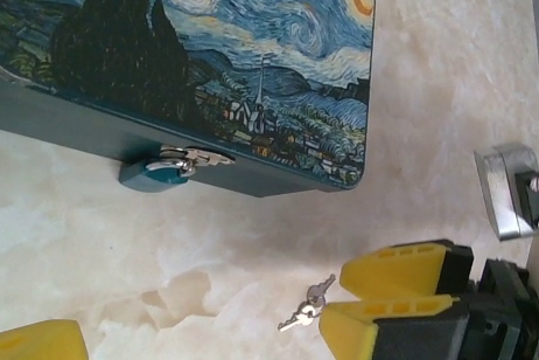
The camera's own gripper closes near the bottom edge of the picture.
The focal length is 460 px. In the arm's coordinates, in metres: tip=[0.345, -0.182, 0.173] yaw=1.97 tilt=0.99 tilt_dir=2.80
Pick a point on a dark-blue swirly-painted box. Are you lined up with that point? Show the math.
Dark-blue swirly-painted box: at (179, 23)
Spot straight below the gripper: (56, 306)
Offset right in the picture: about 0.006 m
Offset up in the picture: about 0.108 m
Picture right, in the arm's axes = (cos(yaw), sin(yaw)) = (cos(1.97), sin(1.97)) = (-0.389, 0.921)
Picture up, in the arm's axes = (-sin(yaw), cos(yaw)) = (-0.921, -0.389)
Move = offset right * picture right + offset up * picture up = 0.006 * (-0.389, 0.921) + 0.108 * (-0.921, -0.389) = (-0.102, -0.036) m
Goal = tip + move = (0.345, -0.182) + (-0.102, -0.036) = (0.243, -0.218) m
Distance to move = sqrt((-0.102)^2 + (-0.036)^2) = 0.108 m
Lined up (within 0.02 m)? 0.108 >= 0.02, so no
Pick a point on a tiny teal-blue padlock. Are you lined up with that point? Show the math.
Tiny teal-blue padlock: at (161, 170)
Spot straight below the gripper: (56, 306)
Offset right in the picture: about 0.028 m
Offset up in the picture: about 0.062 m
Picture right, in the arm's axes = (cos(yaw), sin(yaw)) = (cos(1.97), sin(1.97)) = (-0.389, 0.921)
Picture up, in the arm's axes = (-sin(yaw), cos(yaw)) = (-0.921, -0.389)
Move = offset right * picture right + offset up * picture up = 0.028 * (-0.389, 0.921) + 0.062 * (-0.921, -0.389) = (-0.068, 0.002) m
Goal = tip + move = (0.345, -0.182) + (-0.068, 0.002) = (0.277, -0.180) m
Distance to move = sqrt((-0.068)^2 + 0.002^2) = 0.068 m
Lined up (within 0.02 m)? 0.068 >= 0.02, so no
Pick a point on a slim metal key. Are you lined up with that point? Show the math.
Slim metal key: at (307, 306)
Spot straight below the gripper: (56, 306)
Offset right in the picture: about 0.153 m
Offset up in the picture: about -0.005 m
Picture right, in the arm's axes = (cos(yaw), sin(yaw)) = (cos(1.97), sin(1.97)) = (-0.389, 0.921)
Picture up, in the arm's axes = (-sin(yaw), cos(yaw)) = (-0.921, -0.389)
Move = offset right * picture right + offset up * picture up = 0.153 * (-0.389, 0.921) + (-0.005) * (-0.921, -0.389) = (-0.055, 0.143) m
Goal = tip + move = (0.345, -0.182) + (-0.055, 0.143) = (0.290, -0.039) m
Distance to move = sqrt((-0.055)^2 + 0.143^2) = 0.153 m
Lined up (within 0.02 m)? 0.153 >= 0.02, so no
